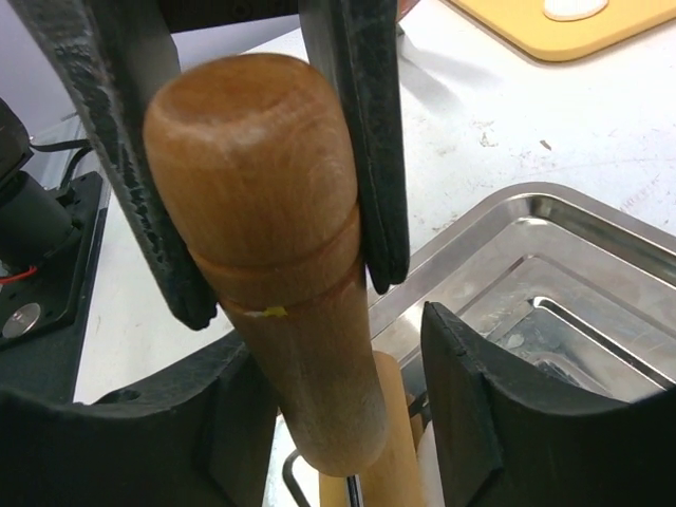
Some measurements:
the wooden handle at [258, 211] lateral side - Left
